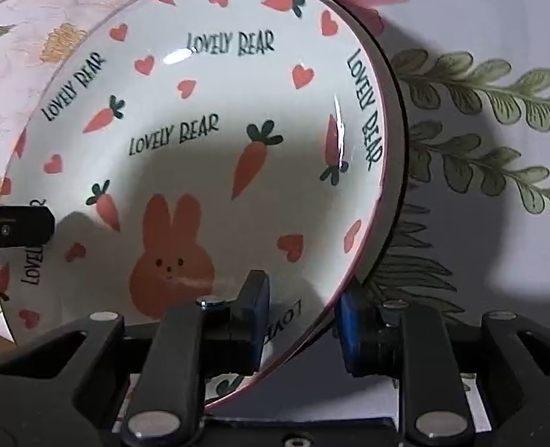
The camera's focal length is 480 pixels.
1. How much distance separates the camera from the point at (478, 107)?
around 209 mm
2. please estimate depth for the point at (419, 275)
around 202 mm
3. Who is nearer to the camera, the point at (189, 176) or the point at (104, 327)?
the point at (104, 327)
4. how far away is the point at (112, 181) from the camera in this shot
around 221 mm
5. Along the viewing direction, how far away is the point at (90, 49)?
around 216 mm
6. I want to know how far the point at (221, 183) is from the camera.
around 204 mm
